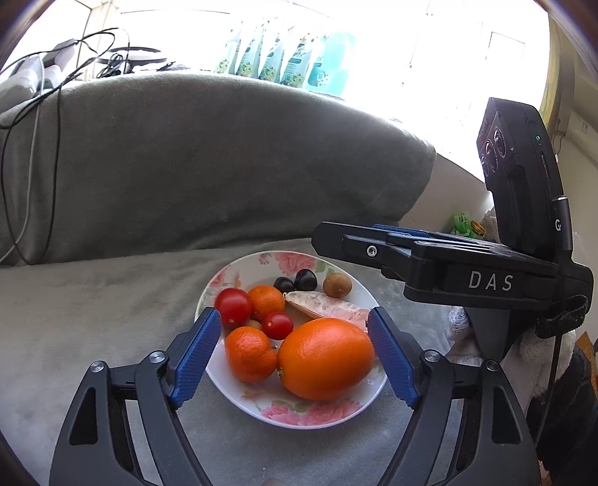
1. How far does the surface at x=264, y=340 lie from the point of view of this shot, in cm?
approximately 15 cm
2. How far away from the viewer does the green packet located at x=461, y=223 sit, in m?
approximately 0.60 m
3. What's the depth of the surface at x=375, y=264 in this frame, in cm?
approximately 10 cm
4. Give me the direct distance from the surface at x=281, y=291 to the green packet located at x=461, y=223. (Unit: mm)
approximately 692 mm
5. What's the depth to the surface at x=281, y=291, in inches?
approximately 9 in
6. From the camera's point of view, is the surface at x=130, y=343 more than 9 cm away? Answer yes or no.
yes
